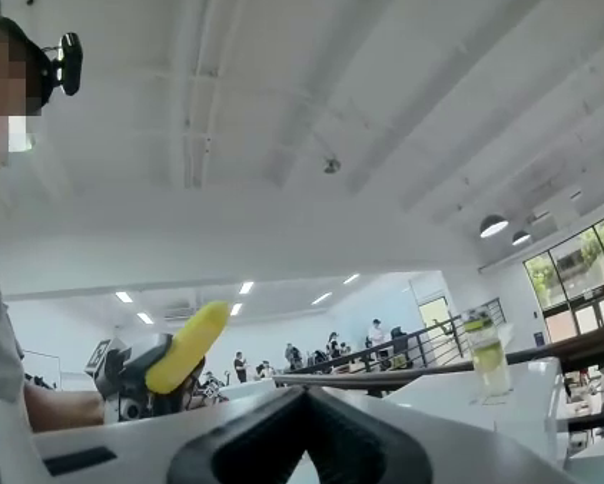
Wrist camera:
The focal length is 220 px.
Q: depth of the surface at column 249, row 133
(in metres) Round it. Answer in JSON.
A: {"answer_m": 2.5}
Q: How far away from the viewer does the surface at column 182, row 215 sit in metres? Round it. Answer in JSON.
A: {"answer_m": 2.5}
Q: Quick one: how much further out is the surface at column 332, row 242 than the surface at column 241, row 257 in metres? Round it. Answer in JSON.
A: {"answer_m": 0.7}
